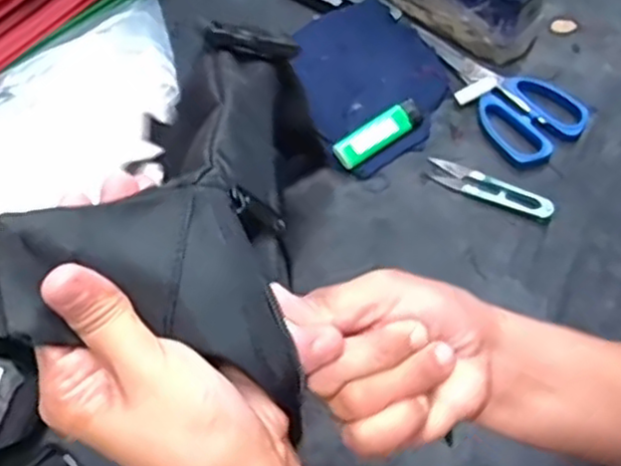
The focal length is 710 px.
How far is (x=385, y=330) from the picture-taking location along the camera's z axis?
287 mm

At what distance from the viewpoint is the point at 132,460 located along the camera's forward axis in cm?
25.6

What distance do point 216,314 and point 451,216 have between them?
0.325 m

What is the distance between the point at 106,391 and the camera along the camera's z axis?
263mm

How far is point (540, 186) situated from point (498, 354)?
0.285 m

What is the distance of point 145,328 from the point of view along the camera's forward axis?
0.865 ft

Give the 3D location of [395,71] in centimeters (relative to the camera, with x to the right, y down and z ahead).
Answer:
(7.4, -14.1, 62.2)

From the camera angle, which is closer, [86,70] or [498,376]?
[498,376]

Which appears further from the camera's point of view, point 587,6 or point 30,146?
point 587,6

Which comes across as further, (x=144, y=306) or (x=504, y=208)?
(x=504, y=208)

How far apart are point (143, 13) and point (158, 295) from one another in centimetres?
45.2

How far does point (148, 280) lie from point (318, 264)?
0.278m

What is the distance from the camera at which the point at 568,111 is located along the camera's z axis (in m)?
0.602

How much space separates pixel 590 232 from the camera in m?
0.547

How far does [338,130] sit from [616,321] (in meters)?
0.258

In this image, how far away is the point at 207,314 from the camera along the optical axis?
0.268m

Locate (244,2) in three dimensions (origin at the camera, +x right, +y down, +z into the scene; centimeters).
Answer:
(-6.1, -21.4, 66.9)

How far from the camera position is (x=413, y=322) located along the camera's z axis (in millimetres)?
292

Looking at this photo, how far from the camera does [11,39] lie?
579mm

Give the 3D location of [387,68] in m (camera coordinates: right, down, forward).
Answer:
(0.067, -0.144, 0.624)

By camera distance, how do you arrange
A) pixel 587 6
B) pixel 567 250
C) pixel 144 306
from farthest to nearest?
pixel 587 6, pixel 567 250, pixel 144 306

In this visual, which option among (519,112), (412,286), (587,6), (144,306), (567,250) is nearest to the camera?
(144,306)

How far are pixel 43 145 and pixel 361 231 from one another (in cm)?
27.0
